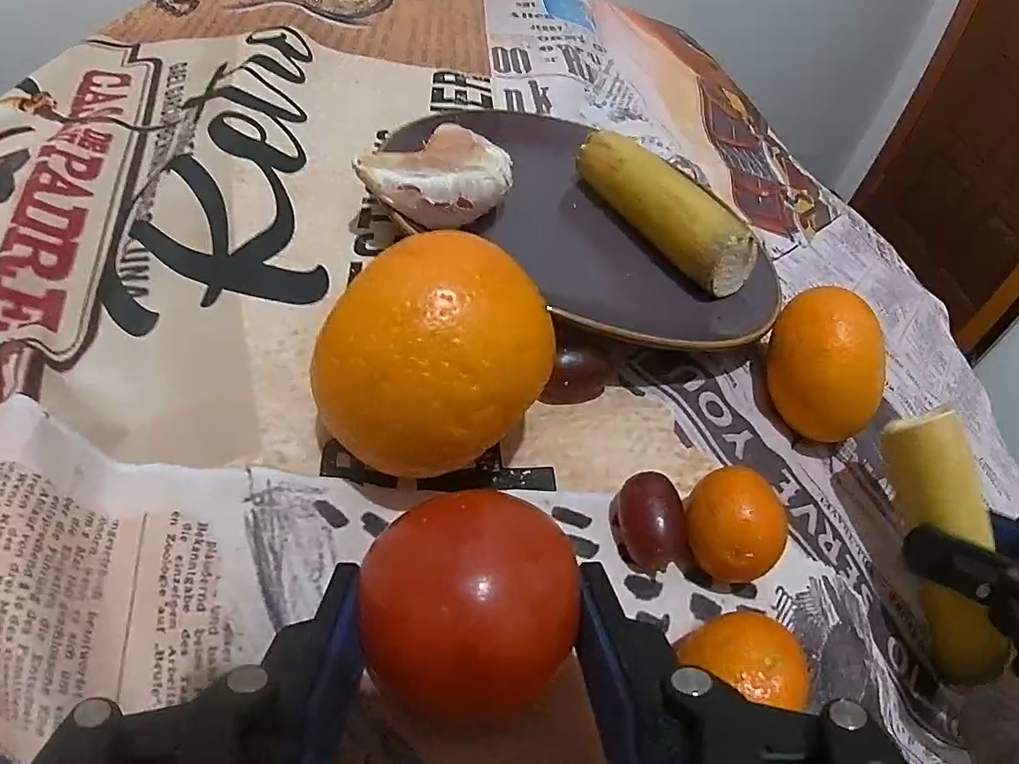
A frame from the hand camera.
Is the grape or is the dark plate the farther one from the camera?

The dark plate, it's more distant.

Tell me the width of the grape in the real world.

Maybe 2.1 centimeters.

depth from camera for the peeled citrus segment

Depth: 18.4 centimeters.

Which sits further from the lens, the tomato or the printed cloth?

It's the printed cloth.

